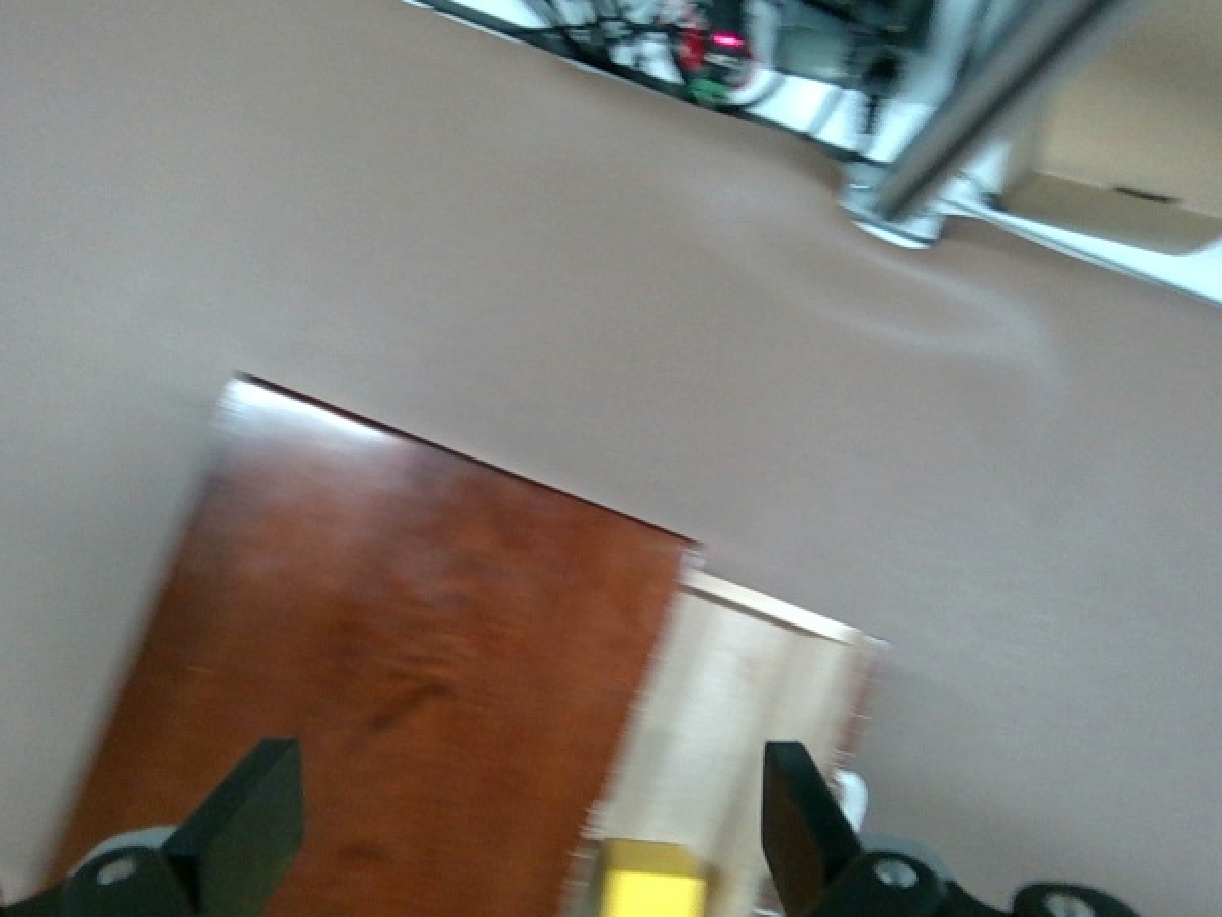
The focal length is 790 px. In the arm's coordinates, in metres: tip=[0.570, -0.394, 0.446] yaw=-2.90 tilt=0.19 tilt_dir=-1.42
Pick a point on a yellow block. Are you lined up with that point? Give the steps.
Yellow block: pixel (652, 895)
Spot straight below the gripper: (555, 653)
Gap right in the image ≈ 0.051 m
Gap up in the image ≈ -0.143 m
Image right, in the arm's axes = (cos(yaw), sin(yaw)) = (cos(-2.90), sin(-2.90)) = (-0.971, -0.239)
Image up, in the arm's axes = (-sin(yaw), cos(yaw)) = (0.239, -0.971)
Move = gap right × image right + gap up × image up = 0.051 × (-0.971, -0.239) + (-0.143) × (0.239, -0.971) = (-0.084, 0.127) m
Goal = tip + move = (0.570, -0.394) + (-0.084, 0.127) = (0.486, -0.267) m
Distance to move = √((-0.084)² + 0.127²) = 0.152 m
Lined up (within 0.02 m)? 0.152 ≥ 0.02, so no
